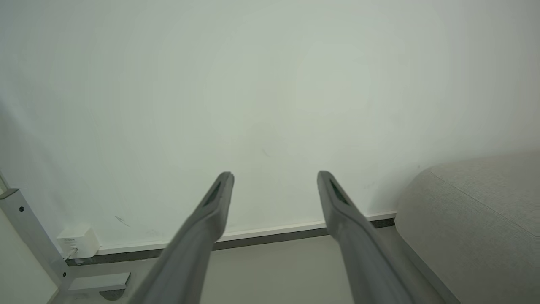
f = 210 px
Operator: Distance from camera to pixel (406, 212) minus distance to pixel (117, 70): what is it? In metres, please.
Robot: Seen from the camera, pixel (406, 212) lies further off than pixel (117, 70) by about 0.122m.
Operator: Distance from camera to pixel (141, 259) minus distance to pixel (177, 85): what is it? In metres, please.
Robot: Seen from the camera, pixel (141, 259) lies further off than pixel (177, 85) by about 0.185m.
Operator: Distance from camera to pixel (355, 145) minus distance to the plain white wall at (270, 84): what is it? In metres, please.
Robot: Seen from the camera, pixel (355, 145) lies further off than the plain white wall at (270, 84) by about 0.111m.
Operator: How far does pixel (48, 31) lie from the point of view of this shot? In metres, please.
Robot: The camera depth at pixel (48, 31) is 0.430m.
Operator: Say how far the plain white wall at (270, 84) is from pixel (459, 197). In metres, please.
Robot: The estimated distance from pixel (459, 197) to the plain white wall at (270, 84) is 0.535m.
